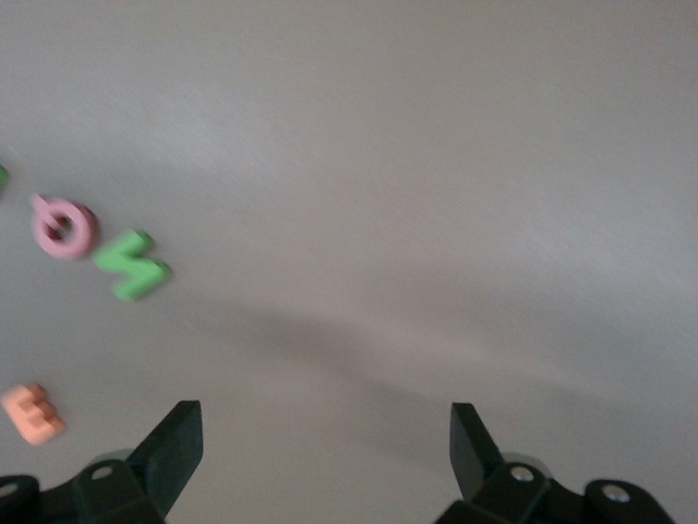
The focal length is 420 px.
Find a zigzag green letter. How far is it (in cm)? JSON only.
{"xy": [132, 265], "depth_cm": 23.9}
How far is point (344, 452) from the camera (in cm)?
25.0
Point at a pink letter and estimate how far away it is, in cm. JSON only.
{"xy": [64, 228], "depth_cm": 24.8}
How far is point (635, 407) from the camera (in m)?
0.24
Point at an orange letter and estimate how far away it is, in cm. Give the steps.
Location: (33, 413)
Endpoints: (16, 386), (49, 439)
Apparent size = sqrt((49 - 16)**2 + (439 - 386)**2) = 62 px
Physical size ~ 3.8 cm
Distance = focal length * physical size / apparent size = 420 * 3.8 / 62 = 25.7 cm
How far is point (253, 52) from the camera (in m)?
0.23
